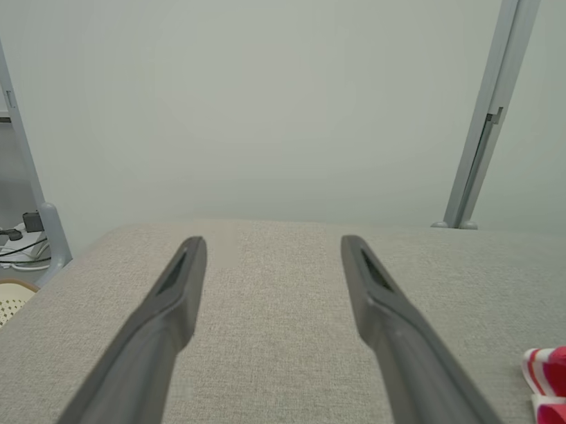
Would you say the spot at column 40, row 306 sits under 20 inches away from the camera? yes
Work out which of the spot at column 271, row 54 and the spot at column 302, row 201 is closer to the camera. the spot at column 271, row 54
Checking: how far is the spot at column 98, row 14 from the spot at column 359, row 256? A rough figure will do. around 30 inches
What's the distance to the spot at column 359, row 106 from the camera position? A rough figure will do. around 27 inches
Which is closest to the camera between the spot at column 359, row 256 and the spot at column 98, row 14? the spot at column 359, row 256
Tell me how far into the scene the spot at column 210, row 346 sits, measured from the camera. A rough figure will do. around 11 inches
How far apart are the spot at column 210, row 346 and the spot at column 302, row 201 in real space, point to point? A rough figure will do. around 21 inches
